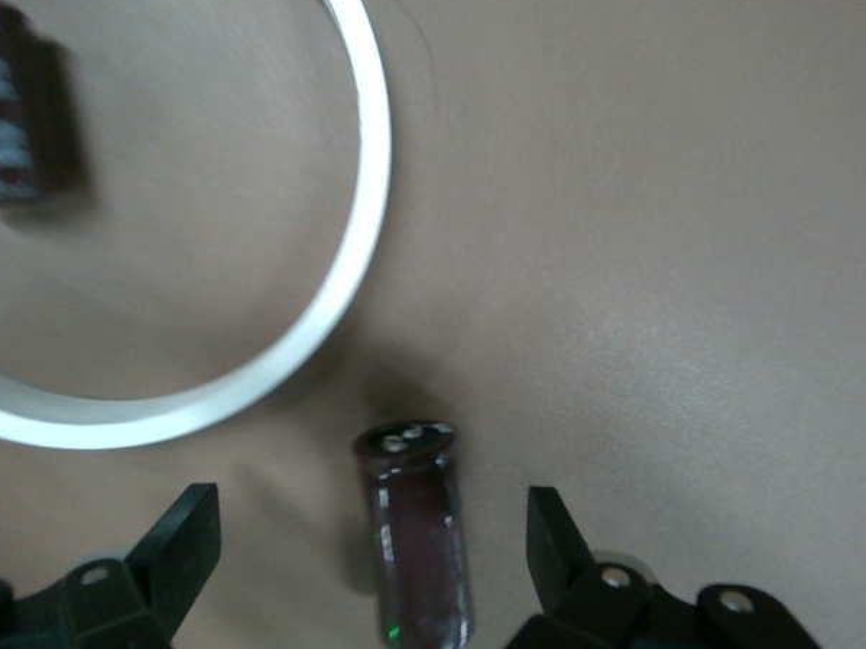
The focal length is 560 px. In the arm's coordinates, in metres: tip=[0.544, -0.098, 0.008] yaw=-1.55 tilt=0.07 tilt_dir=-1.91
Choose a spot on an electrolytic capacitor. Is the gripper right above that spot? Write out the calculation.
Electrolytic capacitor: at (417, 534)
Going straight down, the gripper lands at: (372, 520)
Offset right in the image ≈ 0.013 m
Offset up in the image ≈ -0.002 m
Image right, in the arm's axes = (cos(yaw), sin(yaw)) = (cos(-1.55), sin(-1.55)) = (0.021, -1.000)
Image up, in the arm's axes = (-sin(yaw), cos(yaw)) = (1.000, 0.021)
Move = offset right × image right + offset up × image up = 0.013 × (0.021, -1.000) + (-0.002) × (1.000, 0.021) = (-0.002, -0.013) m
Target = tip + move = (0.544, -0.098) + (-0.002, -0.013) = (0.542, -0.111) m
Length of the move = √((-0.002)² + (-0.013)²) = 0.013 m
Lined up (within 0.02 m)? 0.013 < 0.02, so yes
